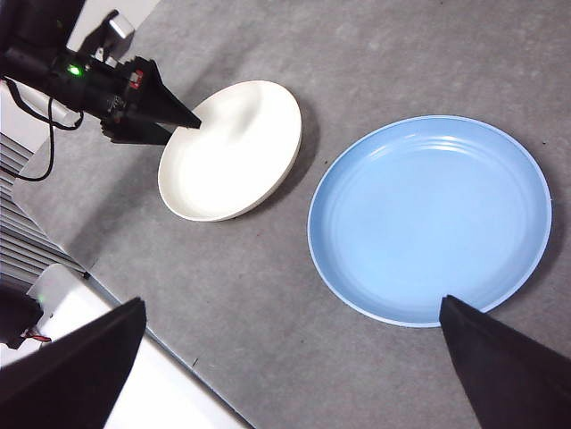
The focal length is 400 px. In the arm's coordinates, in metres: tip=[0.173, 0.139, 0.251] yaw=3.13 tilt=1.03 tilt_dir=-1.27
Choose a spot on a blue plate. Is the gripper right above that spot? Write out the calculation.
Blue plate: at (433, 209)
Where the gripper would land: (433, 410)
Offset right in the picture ~ 0.031 m
Offset up in the picture ~ 0.159 m
Picture right, in the arm's axes = (cos(yaw), sin(yaw)) = (cos(3.13), sin(3.13)) = (-1.000, 0.012)
Picture up, in the arm's axes = (-sin(yaw), cos(yaw)) = (-0.012, -1.000)
Move = offset right * picture right + offset up * picture up = 0.031 * (-1.000, 0.012) + 0.159 * (-0.012, -1.000) = (-0.033, -0.159) m
Target = tip + move = (0.173, 0.139) + (-0.033, -0.159) = (0.140, -0.020) m
Length of the move = sqrt((-0.033)**2 + (-0.159)**2) = 0.162 m
Lined up (within 0.02 m)? 0.162 >= 0.02, so no
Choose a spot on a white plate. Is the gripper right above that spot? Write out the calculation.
White plate: at (223, 167)
Where the gripper would land: (433, 410)
Offset right in the picture ~ -0.198 m
Offset up in the picture ~ 0.280 m
Picture right, in the arm's axes = (cos(yaw), sin(yaw)) = (cos(3.13), sin(3.13)) = (-1.000, 0.012)
Picture up, in the arm's axes = (-sin(yaw), cos(yaw)) = (-0.012, -1.000)
Move = offset right * picture right + offset up * picture up = -0.198 * (-1.000, 0.012) + 0.280 * (-0.012, -1.000) = (0.195, -0.282) m
Target = tip + move = (0.173, 0.139) + (0.195, -0.282) = (0.368, -0.143) m
Length of the move = sqrt(0.195**2 + (-0.282)**2) = 0.343 m
Lined up (within 0.02 m)? 0.343 >= 0.02, so no
